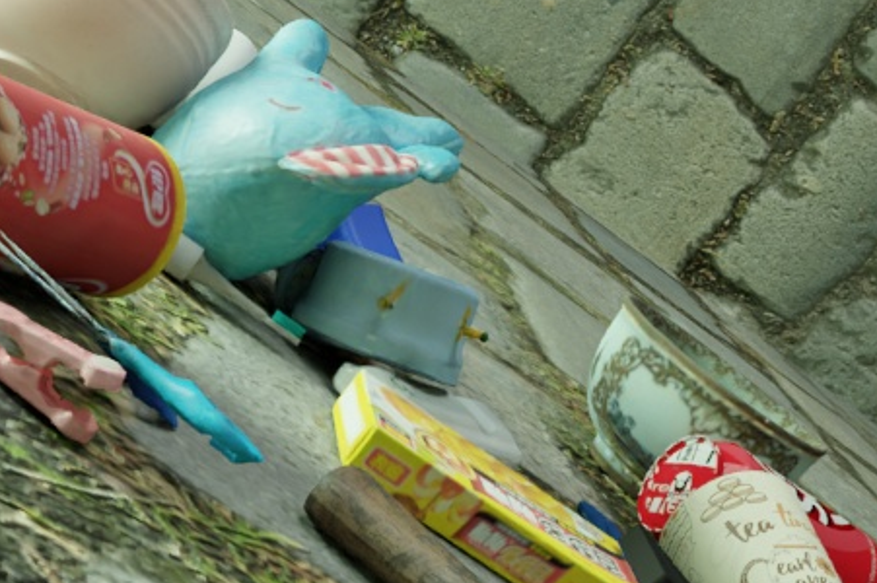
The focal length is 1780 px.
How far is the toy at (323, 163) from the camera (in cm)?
87.4
